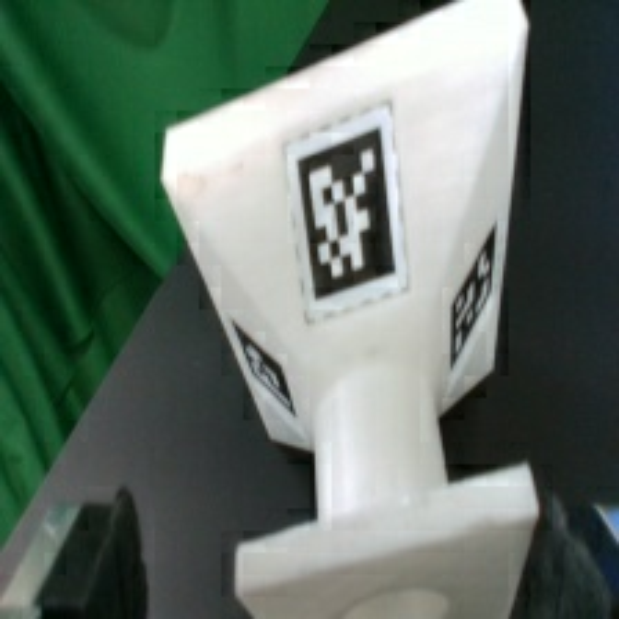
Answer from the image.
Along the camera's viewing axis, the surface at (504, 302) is 7.0 inches out.
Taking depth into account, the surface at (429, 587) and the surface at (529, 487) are 0.9 inches apart.
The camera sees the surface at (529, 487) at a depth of 3.3 inches.
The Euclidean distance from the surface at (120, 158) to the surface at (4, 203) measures 8.9 inches.
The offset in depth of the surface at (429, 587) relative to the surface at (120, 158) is -31.9 inches.
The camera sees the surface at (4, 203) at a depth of 34.1 inches.
